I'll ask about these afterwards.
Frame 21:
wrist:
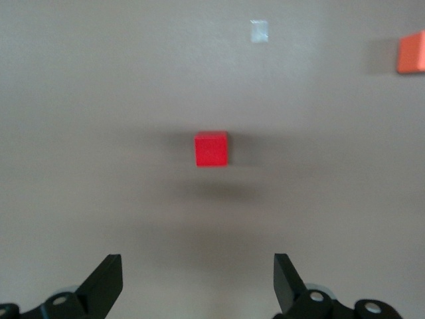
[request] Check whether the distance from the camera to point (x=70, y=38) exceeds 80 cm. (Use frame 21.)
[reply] No.
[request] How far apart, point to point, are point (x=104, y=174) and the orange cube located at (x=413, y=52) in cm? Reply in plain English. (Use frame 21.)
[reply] approx 52.5 cm
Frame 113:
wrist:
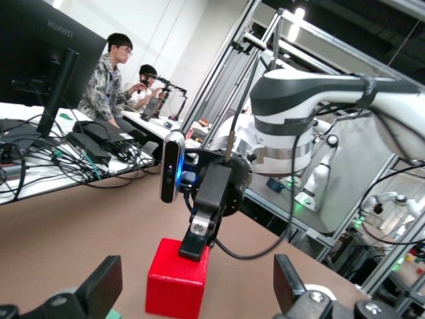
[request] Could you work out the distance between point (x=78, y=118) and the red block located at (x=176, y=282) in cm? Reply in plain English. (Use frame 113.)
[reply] About 130.8 cm apart.
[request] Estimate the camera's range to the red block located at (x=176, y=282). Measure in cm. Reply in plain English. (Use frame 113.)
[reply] Looks like 28.1 cm.
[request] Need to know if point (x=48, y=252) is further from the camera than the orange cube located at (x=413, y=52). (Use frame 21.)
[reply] Yes.
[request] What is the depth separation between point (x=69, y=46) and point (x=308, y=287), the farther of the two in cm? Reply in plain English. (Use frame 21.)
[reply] Something like 9.1 cm.
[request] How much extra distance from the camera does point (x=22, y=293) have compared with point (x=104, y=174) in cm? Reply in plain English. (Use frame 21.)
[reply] The gap is 9.0 cm.
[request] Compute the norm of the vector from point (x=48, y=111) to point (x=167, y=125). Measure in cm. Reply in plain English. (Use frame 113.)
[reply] 184.2 cm or so.
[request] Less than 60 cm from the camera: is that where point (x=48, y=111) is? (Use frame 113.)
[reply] No.
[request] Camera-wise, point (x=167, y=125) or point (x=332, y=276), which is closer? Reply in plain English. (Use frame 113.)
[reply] Point (x=332, y=276), by the look of it.
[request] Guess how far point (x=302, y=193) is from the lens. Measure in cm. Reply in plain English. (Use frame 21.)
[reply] Somewhere near 45.4 cm.
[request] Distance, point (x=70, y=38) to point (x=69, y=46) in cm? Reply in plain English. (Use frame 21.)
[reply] I'd say 1.2 cm.
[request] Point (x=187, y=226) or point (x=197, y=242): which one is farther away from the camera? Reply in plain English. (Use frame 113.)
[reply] It's point (x=187, y=226).
